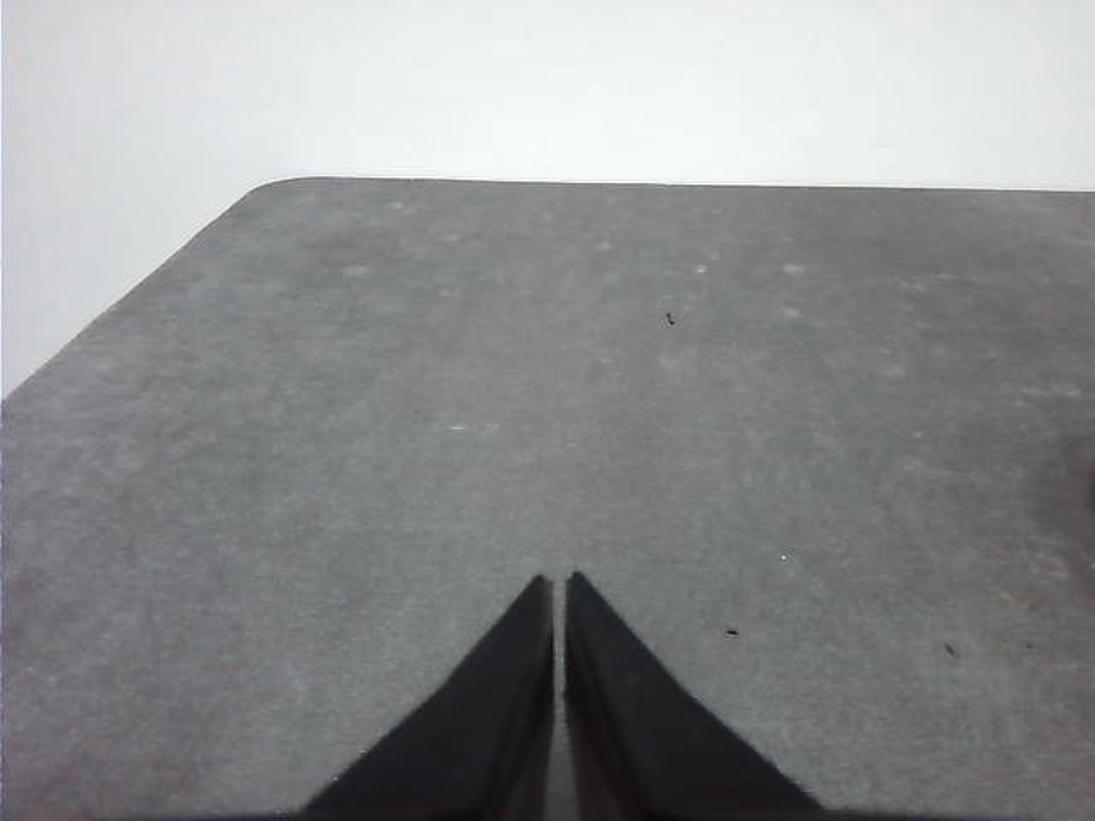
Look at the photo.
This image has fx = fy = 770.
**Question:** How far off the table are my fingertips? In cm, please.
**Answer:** Approximately 11.7 centimetres.

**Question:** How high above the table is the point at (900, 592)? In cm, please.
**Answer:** Approximately 0.0 centimetres.

